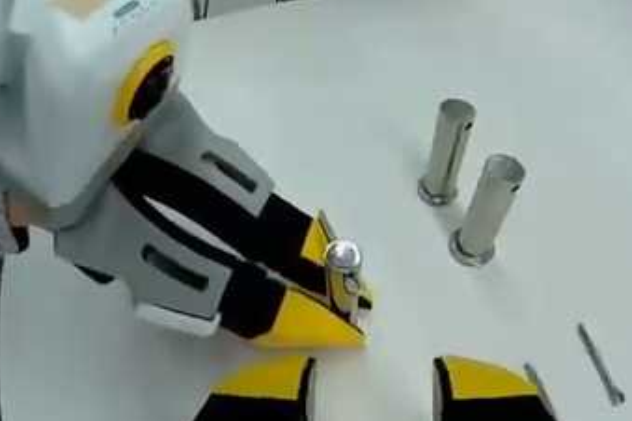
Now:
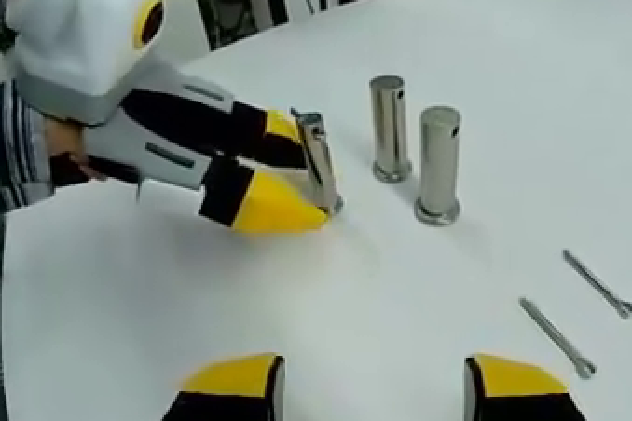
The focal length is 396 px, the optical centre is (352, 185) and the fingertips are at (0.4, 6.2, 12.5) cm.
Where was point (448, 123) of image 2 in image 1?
[510, 180]
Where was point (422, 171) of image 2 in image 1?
[469, 211]
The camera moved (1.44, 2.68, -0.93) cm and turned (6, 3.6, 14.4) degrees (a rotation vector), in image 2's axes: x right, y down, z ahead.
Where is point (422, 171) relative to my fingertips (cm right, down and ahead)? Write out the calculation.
Same point in image 1: (469, 211)
Lens distortion: small
Corrected for the turn = (469, 211) rotated by (-6, -3.6, -14.4) degrees = (451, 225)
Disparity in y = 225 − 171 = 54 px
Pixels from centre = 225 − 185 = 40 px
Depth = (focal length × move down − pixels from centre × move ahead) / disparity = (396 × 2.68 − 40 × (-0.93)) / 54 = (1061.28 − (-37.2)) / 54 = 1098.48 / 54 = 20.3 cm
Right of the camera = (x − centre x) × depth / focal length = (422 − 352) × 20.3 / 396 = 3.6 cm
Down from the camera = (y − centre y) × depth / focal length = (171 − 185) × 20.3 / 396 = -0.7 cm
From the fingertips = (right, down, depth) − fingertips = (3.6, -0.7, 20.3) − (0.4, 6.2, 12.5) = (3.2, -6.9, 7.8) cm
Is that point where the fingertips would close? no
